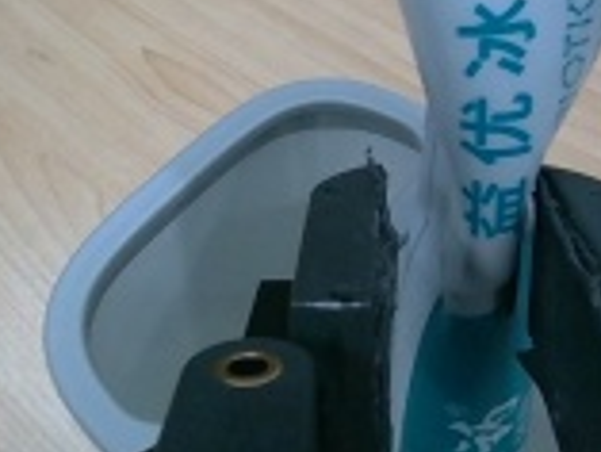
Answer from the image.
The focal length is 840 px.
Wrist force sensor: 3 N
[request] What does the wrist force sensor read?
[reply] The wrist force sensor reads 3 N.
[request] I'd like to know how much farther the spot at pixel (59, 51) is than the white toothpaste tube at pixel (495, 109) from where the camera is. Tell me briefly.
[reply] Looks like 0.240 meters.
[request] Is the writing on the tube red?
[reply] No, it's teal
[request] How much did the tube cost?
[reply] I can't tell the tube's price from a photo.
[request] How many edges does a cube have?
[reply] Twelve edges
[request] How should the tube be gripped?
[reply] Gently, without squeezing hard
